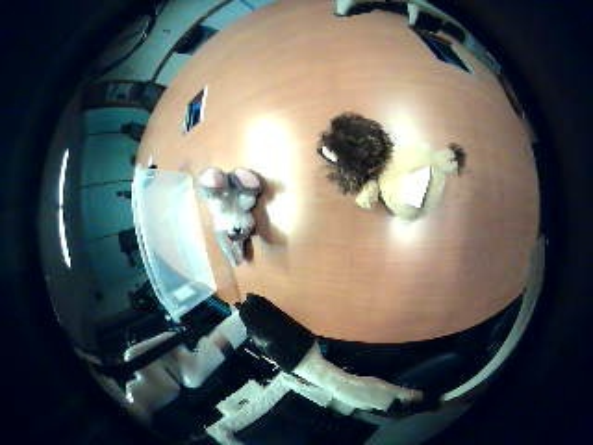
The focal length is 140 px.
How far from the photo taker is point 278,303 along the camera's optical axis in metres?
0.295

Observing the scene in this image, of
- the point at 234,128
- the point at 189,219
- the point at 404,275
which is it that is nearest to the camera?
the point at 404,275

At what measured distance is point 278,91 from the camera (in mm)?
210

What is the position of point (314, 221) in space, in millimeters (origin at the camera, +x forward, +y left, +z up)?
(228, -36, -4)

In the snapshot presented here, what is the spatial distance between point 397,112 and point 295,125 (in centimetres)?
16.7

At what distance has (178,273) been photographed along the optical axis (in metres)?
0.296

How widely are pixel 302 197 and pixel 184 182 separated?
0.368 m

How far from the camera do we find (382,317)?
0.642ft

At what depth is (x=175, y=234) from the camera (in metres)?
0.304

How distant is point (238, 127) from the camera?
0.865ft

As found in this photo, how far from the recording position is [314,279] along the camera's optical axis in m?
0.245

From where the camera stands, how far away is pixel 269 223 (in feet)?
0.873

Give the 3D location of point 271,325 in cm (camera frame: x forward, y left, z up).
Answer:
(25.5, 4.5, -23.1)

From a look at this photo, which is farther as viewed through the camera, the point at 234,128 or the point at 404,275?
the point at 234,128

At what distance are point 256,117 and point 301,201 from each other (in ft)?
0.649

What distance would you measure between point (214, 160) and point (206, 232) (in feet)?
0.680

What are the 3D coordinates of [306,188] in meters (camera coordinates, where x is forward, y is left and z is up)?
(0.223, -0.023, 0.050)

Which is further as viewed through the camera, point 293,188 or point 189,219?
point 189,219

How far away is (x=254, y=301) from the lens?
0.987 ft

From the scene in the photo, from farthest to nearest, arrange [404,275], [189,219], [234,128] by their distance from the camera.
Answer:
[189,219] > [234,128] > [404,275]

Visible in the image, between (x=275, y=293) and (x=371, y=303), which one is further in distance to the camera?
(x=275, y=293)

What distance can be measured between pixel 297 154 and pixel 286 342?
0.362m

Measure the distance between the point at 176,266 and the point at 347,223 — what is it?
42.3 cm
